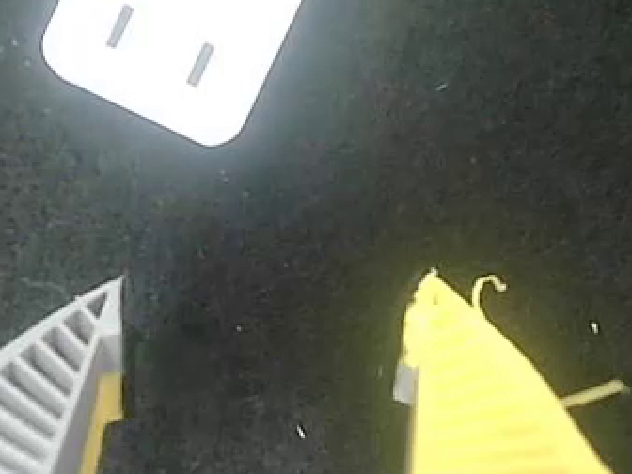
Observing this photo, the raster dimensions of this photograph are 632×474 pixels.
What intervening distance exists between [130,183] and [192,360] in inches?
1.20

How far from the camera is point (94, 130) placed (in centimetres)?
13.1

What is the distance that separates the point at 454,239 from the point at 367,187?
0.055 feet

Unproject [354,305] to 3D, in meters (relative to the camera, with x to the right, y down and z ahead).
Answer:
(0.006, 0.011, 0.142)

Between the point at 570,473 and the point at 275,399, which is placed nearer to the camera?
the point at 570,473

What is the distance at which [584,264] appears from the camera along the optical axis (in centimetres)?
14.7

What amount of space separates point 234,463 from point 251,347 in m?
0.020

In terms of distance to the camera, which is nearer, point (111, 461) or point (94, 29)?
point (94, 29)

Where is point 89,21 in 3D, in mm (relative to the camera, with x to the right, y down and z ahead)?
(-29, -28, 108)

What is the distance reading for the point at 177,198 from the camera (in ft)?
0.441

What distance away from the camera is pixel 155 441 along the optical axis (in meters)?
0.140

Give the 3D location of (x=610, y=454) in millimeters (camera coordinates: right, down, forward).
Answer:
(49, 36, 153)

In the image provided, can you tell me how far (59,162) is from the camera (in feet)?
0.428

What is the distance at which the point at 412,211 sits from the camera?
0.462 ft

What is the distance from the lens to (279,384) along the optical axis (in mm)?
142

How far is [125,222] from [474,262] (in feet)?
0.187

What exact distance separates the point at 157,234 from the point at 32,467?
53 millimetres

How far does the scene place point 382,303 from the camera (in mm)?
142

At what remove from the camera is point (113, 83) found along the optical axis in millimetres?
111

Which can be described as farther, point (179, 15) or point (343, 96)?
point (343, 96)
